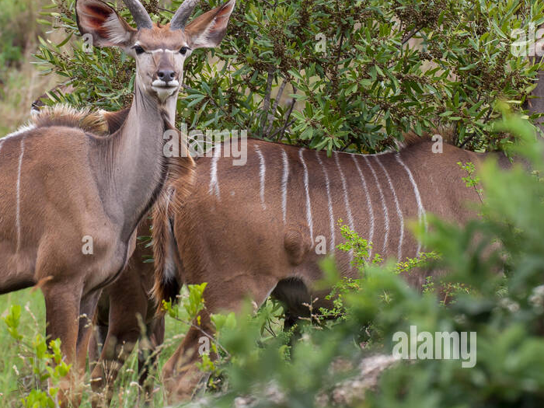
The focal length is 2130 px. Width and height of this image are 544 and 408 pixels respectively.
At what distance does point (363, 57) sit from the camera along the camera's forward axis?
9.21m

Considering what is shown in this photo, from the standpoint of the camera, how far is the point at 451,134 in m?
9.77

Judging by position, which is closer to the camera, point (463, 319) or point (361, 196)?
point (463, 319)

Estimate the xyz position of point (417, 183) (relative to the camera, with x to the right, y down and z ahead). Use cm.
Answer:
(66, -9, 962)

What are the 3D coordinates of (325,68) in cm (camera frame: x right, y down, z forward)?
(23, -59, 931)

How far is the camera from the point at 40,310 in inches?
531

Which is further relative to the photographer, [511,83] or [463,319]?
[511,83]

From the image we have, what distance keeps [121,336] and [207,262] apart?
66.9 inches

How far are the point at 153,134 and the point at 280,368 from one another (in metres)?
5.76

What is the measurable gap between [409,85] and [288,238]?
0.87 m

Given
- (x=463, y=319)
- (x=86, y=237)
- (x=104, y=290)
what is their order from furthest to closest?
1. (x=104, y=290)
2. (x=86, y=237)
3. (x=463, y=319)

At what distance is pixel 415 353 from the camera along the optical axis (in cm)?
433

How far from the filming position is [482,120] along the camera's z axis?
9.44 m

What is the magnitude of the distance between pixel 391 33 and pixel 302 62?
0.48 metres

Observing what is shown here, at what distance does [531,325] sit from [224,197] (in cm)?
528

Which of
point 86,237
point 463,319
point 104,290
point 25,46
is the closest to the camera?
point 463,319

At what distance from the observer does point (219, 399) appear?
4.94 m

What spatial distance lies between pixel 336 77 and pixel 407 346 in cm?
497

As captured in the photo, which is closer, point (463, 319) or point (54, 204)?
point (463, 319)

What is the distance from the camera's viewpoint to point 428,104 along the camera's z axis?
9.37 m

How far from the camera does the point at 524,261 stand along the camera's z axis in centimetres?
361

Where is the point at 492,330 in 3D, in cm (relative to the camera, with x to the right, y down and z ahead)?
(37, 22, 364)

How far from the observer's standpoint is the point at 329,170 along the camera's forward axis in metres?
9.47
